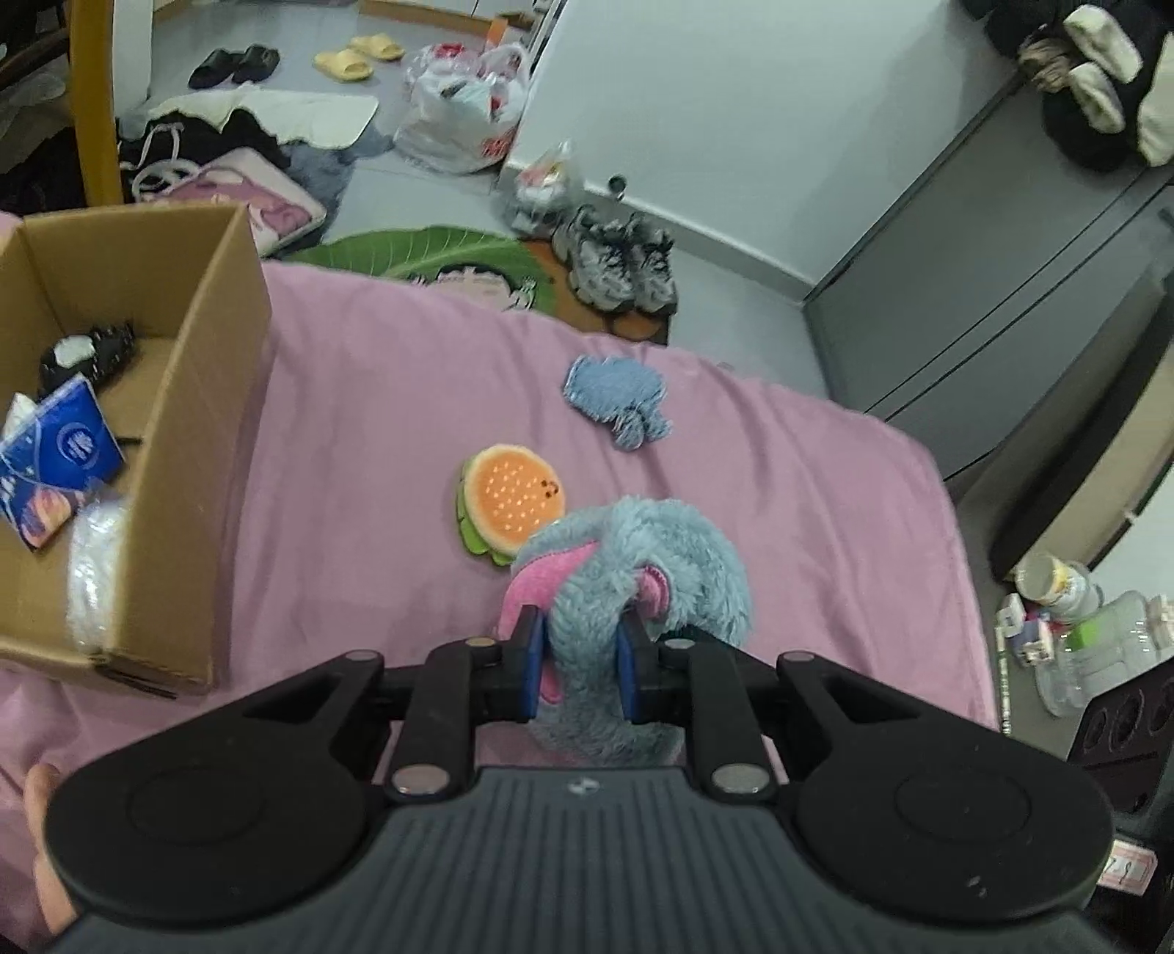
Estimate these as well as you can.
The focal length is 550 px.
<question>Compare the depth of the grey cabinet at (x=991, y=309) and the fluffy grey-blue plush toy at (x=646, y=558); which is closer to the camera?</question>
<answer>The fluffy grey-blue plush toy</answer>
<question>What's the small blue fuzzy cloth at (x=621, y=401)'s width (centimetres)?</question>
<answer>About 7.1 centimetres</answer>
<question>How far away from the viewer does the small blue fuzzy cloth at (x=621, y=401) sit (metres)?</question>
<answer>About 0.311 metres</answer>
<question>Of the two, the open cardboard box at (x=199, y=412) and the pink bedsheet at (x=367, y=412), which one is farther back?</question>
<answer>The pink bedsheet</answer>
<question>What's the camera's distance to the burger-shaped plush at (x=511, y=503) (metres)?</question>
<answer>About 0.257 metres</answer>
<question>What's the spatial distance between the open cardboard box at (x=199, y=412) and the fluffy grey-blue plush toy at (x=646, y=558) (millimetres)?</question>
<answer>About 168 millimetres</answer>
